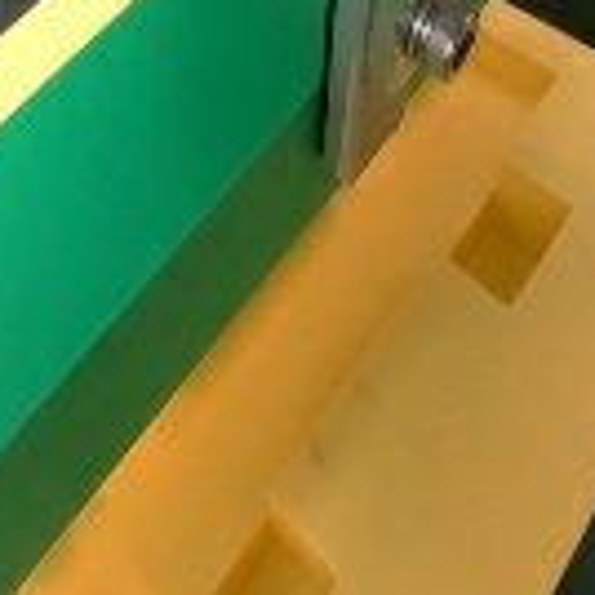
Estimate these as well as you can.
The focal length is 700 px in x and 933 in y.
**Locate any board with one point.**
[530, 419]

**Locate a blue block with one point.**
This photo doesn't show any blue block.

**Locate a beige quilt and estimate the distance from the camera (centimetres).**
There isn't a beige quilt in this view.

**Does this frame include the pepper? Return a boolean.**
False

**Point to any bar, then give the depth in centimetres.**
[68, 286], 11.7 centimeters

